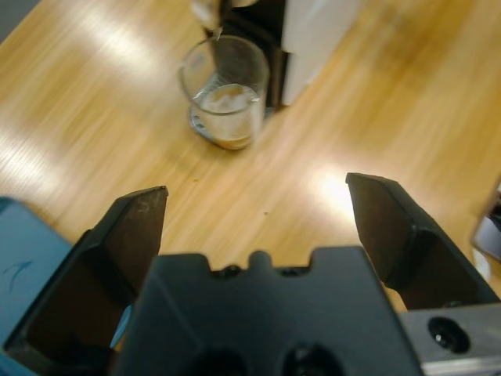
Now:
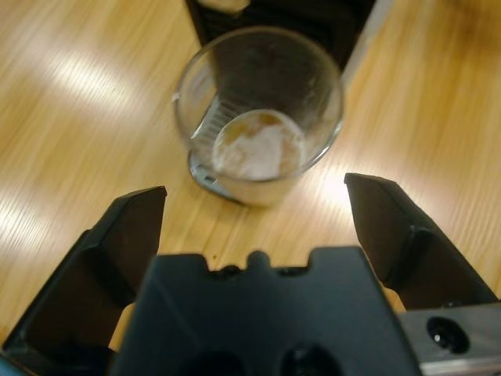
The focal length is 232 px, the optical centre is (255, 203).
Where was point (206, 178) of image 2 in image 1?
[198, 125]
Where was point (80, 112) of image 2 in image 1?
[121, 67]
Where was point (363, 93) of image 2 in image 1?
[320, 89]
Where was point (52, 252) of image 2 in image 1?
[88, 158]
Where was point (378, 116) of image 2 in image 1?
[326, 107]
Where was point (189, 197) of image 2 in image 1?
[185, 138]
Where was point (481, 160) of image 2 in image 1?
[392, 149]
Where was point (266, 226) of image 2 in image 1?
[233, 167]
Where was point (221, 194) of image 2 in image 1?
[208, 139]
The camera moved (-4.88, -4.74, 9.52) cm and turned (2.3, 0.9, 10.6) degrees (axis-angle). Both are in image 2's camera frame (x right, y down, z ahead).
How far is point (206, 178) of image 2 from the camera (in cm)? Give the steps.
Same point in image 1: (198, 125)
Lens distortion: small
Without the rotation = (198, 125) rotated by (-2.3, -0.9, -10.6) degrees = (182, 147)
Shift in y = 147 - 178 = -31 px
Pixels from centre = 147 - 203 = -56 px
Depth = (focal length · move down - pixels from centre · move ahead) / shift = (232 · (-4.74) - (-56) · 9.52) / (-31) = (-1099.68 - (-533.12)) / (-31) = -566.56 / (-31) = 18.3 cm
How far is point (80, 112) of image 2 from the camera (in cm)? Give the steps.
Same point in image 1: (121, 67)
Lens distortion: small
Without the rotation = (121, 67) rotated by (-2.3, -0.9, -10.6) degrees = (97, 105)
Shift in x = 97 - 80 = 17 px
Pixels from centre = 97 - 255 = -158 px
Depth = (focal length · move right - pixels from centre · move ahead) / shift = (232 · (-4.88) - (-158) · 9.52) / 17 = (-1132.16 - (-1504.16)) / 17 = 372 / 17 = 21.9 cm
